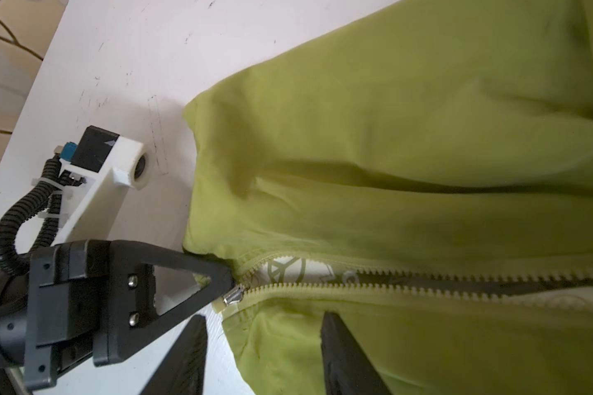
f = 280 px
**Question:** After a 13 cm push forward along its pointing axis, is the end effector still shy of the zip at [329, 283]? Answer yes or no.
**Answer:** no

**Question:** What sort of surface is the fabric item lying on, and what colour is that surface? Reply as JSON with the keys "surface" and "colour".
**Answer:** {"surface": "flat tabletop", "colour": "white"}

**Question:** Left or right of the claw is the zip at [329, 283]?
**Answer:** Easy: right.

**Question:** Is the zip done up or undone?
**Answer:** Undone, mostly open

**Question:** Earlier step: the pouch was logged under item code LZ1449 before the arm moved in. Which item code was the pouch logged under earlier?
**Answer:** The pouch was logged under item code LZ1449.

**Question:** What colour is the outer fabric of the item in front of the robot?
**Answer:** The outer fabric is olive green.

